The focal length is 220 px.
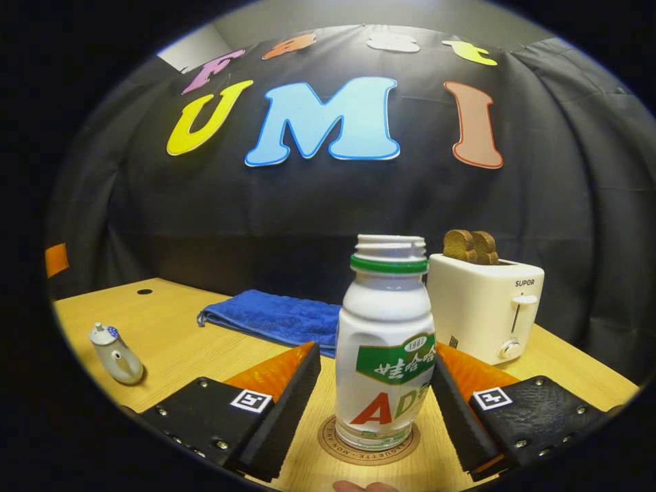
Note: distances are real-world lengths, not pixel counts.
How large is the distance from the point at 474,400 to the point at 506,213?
46.2 centimetres

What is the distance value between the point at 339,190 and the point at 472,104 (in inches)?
16.49

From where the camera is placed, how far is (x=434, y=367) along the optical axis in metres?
0.097

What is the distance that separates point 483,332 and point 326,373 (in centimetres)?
19.2

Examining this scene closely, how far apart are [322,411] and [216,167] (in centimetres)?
54.3

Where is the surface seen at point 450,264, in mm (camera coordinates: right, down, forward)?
(158, 27, 251)

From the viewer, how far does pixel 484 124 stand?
334 mm

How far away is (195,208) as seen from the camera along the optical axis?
469 millimetres

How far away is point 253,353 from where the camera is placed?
0.260 m

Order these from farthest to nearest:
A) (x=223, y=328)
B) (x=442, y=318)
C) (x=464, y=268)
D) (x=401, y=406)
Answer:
(x=223, y=328), (x=442, y=318), (x=464, y=268), (x=401, y=406)

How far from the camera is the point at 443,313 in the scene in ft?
0.846

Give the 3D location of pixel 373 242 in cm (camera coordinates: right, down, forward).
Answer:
(2.0, -0.2, 9.4)

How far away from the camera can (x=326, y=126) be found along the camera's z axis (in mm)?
378

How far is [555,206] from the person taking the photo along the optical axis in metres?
0.272

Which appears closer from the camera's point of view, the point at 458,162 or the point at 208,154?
the point at 458,162

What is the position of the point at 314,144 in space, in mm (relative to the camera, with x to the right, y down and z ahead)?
(-34, -222, 384)

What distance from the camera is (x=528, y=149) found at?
308 millimetres

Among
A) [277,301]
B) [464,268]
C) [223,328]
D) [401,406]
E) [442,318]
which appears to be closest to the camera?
[401,406]

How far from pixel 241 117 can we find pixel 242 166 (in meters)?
0.164

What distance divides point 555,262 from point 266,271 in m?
0.637

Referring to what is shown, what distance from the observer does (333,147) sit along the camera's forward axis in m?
0.379

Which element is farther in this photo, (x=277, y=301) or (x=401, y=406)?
(x=277, y=301)
